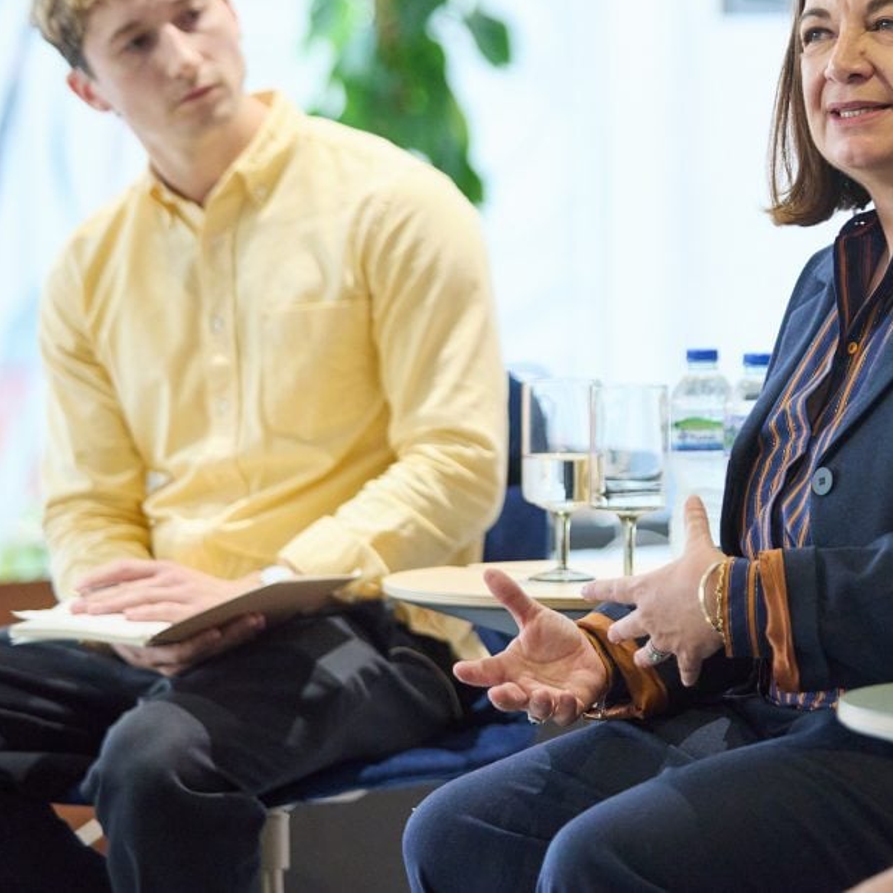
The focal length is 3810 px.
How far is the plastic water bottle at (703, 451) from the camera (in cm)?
582.4
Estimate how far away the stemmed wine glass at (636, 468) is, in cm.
489.5
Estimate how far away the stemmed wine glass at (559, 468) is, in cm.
503.1
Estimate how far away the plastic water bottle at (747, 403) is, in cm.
578.7
